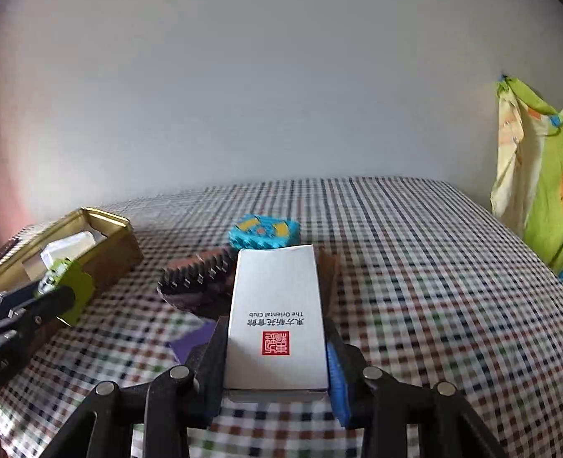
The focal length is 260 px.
Which is nearer to us in this shot, the white carton @ x=277, y=312 or the spot at pixel x=360, y=324?
Answer: the white carton @ x=277, y=312
If you measured straight from the spot at pixel x=174, y=347 to the checkered bench @ x=457, y=283 with a ruler, what would you get? Answer in cm.
Answer: 25.2 centimeters
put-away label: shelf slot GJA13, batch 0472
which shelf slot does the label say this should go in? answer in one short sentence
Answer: it should go in shelf slot GJA13.
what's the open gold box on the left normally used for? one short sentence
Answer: it's normally used for holding or storing small things.
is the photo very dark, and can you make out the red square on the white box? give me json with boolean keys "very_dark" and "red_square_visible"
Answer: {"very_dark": false, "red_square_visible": true}
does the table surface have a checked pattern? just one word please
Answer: yes
Depth reading at the spot at pixel x=64, y=325? Answer in cm.
Answer: 17.6 centimeters
